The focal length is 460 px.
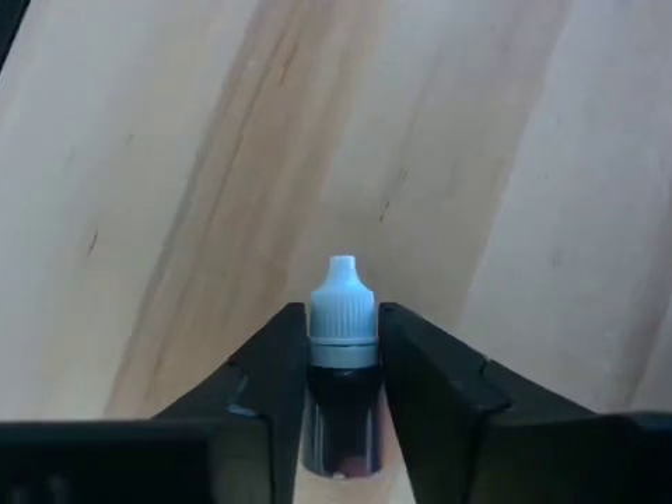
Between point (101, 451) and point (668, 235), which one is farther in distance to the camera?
point (668, 235)

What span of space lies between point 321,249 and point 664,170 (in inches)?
3.31

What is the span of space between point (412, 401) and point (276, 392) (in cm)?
3.3

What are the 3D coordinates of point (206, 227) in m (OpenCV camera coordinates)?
(-0.033, -0.006, 0.112)

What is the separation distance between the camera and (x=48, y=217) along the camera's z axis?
113 mm

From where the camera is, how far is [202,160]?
113mm

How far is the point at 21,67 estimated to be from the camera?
0.115m

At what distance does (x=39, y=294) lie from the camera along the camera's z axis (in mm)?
112

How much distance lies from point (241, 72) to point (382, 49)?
36 millimetres

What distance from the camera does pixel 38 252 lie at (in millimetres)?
113

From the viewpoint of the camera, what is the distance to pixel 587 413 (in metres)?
0.064

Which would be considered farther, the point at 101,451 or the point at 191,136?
the point at 191,136

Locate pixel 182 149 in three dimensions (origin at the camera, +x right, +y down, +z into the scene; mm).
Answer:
(-39, -26, 114)

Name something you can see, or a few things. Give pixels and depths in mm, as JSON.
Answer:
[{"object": "pale cap", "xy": [340, 349], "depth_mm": 92}]

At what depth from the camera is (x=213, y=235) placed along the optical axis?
112 millimetres

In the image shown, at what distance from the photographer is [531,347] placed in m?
0.110

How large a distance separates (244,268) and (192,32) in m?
0.062
